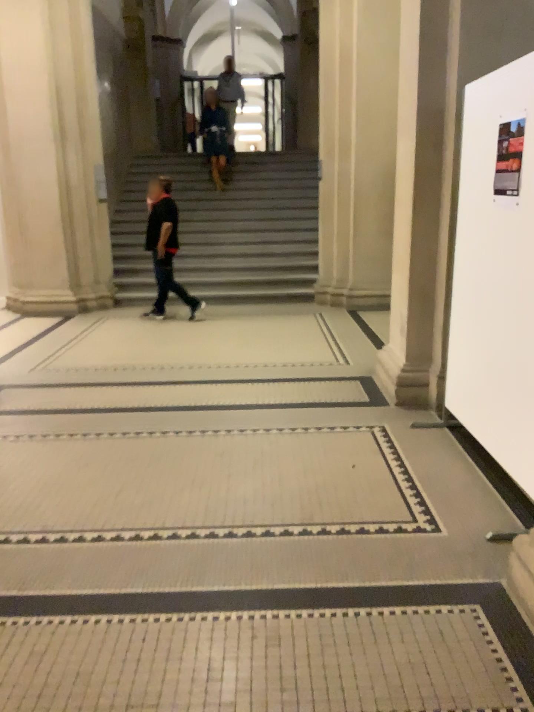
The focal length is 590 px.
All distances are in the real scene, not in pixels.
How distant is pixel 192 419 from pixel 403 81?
8.30ft

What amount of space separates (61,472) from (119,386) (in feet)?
4.60

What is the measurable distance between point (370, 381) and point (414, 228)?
123cm

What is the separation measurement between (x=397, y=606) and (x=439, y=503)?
2.52 feet

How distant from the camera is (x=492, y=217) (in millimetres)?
2779

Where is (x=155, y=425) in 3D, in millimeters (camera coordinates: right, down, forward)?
(-703, 494, 3791)

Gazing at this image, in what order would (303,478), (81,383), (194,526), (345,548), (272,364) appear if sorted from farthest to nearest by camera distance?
(272,364)
(81,383)
(303,478)
(194,526)
(345,548)

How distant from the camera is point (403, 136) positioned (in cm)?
380

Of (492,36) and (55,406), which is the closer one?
(492,36)

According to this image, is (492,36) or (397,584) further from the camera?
(492,36)

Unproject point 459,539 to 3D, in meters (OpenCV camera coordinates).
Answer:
(0.80, 0.79, 2.45)

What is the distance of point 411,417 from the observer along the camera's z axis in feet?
12.5

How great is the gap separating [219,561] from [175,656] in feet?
1.64

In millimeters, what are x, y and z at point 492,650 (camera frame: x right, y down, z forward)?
(704, 941, 1848)

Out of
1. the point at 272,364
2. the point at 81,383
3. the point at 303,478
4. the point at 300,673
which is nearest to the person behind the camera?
the point at 300,673

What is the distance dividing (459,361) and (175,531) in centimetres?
179

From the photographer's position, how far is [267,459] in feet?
10.8

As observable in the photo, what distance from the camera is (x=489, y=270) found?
284cm

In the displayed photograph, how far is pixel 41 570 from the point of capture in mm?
2309

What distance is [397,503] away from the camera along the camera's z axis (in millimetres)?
2748

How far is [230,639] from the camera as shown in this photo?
1931mm

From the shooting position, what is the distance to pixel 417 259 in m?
3.91

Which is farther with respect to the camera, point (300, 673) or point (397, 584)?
point (397, 584)
